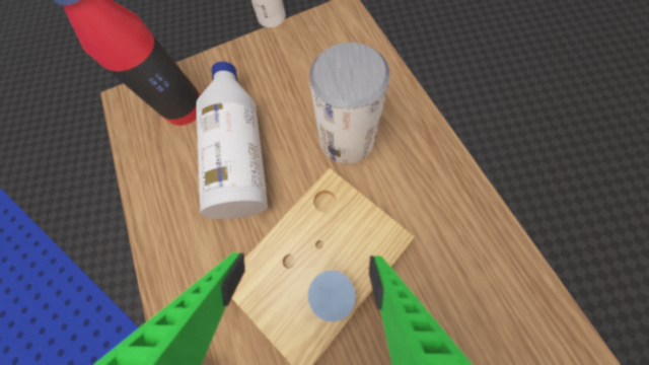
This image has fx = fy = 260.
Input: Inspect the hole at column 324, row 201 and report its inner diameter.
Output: 24 mm.
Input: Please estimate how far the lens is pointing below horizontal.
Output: 71 deg.
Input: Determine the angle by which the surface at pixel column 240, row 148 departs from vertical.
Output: 52 deg.
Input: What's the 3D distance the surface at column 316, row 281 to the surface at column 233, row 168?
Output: 131 mm.
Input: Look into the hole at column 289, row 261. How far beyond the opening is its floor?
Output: 13 mm.
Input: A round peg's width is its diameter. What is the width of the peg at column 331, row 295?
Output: 41 mm.
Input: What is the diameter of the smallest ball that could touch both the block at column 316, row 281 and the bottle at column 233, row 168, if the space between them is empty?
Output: 22 mm.
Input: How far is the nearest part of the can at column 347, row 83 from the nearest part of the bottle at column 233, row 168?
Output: 68 mm.
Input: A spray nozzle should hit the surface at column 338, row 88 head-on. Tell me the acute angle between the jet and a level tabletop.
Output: 90 deg.
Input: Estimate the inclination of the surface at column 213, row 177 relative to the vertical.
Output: 77 deg.
